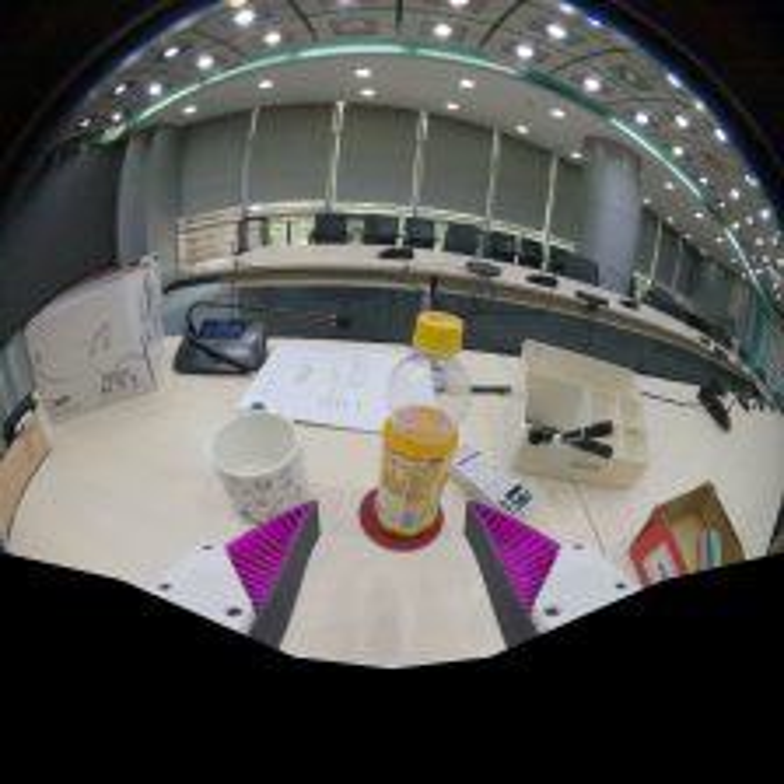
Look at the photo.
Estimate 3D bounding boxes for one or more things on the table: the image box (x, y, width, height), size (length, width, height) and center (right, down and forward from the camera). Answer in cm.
1. white mug: [214, 413, 94, 109], [9.5, 9.3, 8.1], [-13.8, 8.1, 28.9] cm

